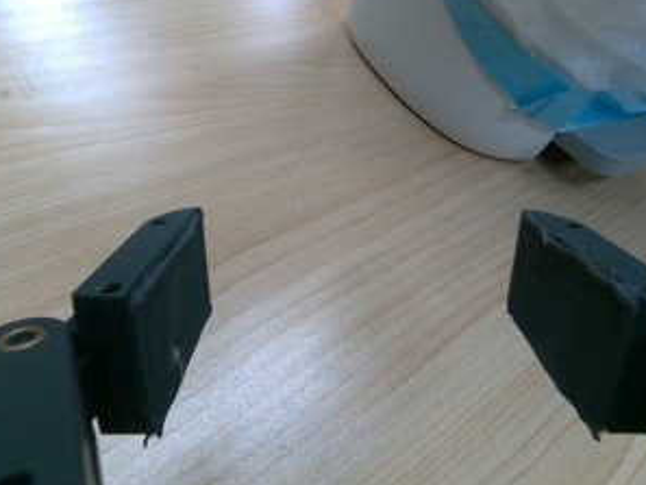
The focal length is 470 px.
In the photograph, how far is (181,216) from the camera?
0.325 feet

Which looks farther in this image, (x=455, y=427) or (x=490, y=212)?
(x=490, y=212)

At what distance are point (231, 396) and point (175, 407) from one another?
1.7 cm

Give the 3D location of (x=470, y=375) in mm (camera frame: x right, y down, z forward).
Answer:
(54, 48, 171)

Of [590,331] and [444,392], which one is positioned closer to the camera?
[590,331]

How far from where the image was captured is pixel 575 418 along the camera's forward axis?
0.17 m

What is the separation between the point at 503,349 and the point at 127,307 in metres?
0.15

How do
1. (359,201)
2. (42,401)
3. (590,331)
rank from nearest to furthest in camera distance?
(42,401), (590,331), (359,201)

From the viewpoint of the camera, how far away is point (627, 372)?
0.245 feet

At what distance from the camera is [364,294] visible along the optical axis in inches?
7.27

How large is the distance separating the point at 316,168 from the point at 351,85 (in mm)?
78

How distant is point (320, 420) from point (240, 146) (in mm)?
133

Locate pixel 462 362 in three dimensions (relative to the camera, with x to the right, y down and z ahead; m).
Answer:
(0.052, 0.044, 0.173)

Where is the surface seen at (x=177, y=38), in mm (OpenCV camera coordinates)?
(-84, -118, 275)

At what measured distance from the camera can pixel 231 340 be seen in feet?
0.54

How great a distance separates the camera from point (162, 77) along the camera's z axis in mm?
248

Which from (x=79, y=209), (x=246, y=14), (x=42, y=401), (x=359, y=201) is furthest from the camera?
(x=246, y=14)

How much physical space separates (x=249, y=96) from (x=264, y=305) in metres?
0.13

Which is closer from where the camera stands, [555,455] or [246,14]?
[555,455]

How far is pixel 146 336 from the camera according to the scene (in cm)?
7.3

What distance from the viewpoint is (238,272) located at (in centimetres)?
18.1

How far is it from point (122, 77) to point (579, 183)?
249 mm

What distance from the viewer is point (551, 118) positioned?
0.741 ft
